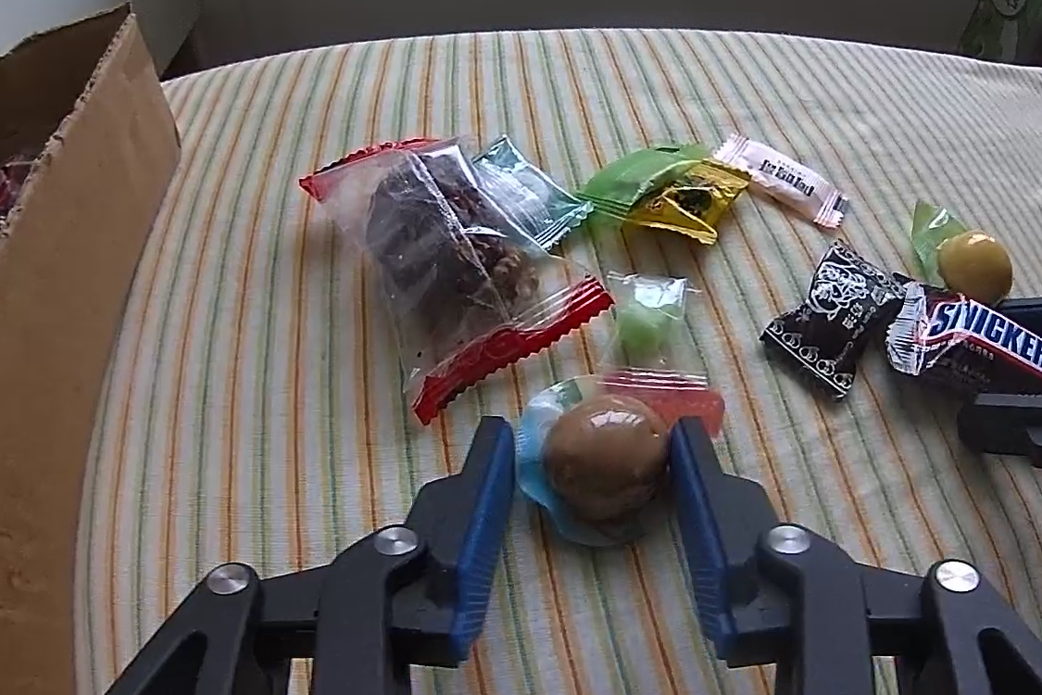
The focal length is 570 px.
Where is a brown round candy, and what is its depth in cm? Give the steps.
Position in the image: (605, 447)
Endpoints: (552, 487), (664, 425)
Span in pixels = sqrt((664 - 552)**2 + (487 - 425)**2) = 128 px
Physical span ~ 2.7 cm
Depth = focal length * physical span / span in pixels = 570 * 2.7 / 128 = 12.0 cm
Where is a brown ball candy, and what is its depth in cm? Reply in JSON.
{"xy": [975, 267], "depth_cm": 16.1}
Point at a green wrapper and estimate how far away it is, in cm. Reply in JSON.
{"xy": [935, 225], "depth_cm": 18.1}
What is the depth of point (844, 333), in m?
0.15
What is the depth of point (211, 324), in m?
0.13
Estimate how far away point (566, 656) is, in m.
0.10
